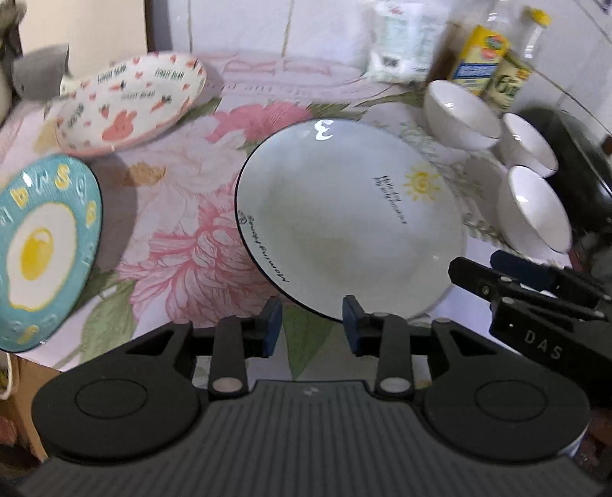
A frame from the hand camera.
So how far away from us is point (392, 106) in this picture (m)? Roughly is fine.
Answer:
Approximately 0.37 m.
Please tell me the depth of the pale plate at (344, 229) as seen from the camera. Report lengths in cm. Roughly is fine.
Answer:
Depth: 26 cm.
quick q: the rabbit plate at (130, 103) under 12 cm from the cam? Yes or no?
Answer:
no
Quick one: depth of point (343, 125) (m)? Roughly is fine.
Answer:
0.27 m from the camera.
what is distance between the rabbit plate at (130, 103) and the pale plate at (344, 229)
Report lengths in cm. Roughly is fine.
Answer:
Looks like 31 cm.
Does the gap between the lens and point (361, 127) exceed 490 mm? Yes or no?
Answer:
no
